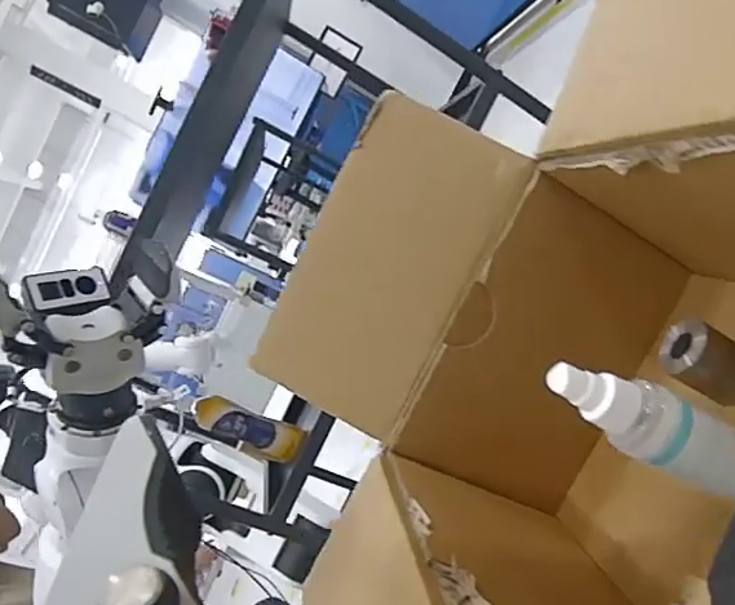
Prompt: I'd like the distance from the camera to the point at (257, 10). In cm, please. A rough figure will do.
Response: Roughly 92 centimetres.

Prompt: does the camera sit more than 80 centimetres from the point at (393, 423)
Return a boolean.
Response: False

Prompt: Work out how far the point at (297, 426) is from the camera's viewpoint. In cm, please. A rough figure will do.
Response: Looks like 113 centimetres.

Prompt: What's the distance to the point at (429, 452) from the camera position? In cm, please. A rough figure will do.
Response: Looks like 45 centimetres.

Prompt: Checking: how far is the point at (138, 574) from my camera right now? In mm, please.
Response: 86 millimetres.

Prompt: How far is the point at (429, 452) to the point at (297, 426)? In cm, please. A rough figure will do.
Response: Approximately 71 centimetres.

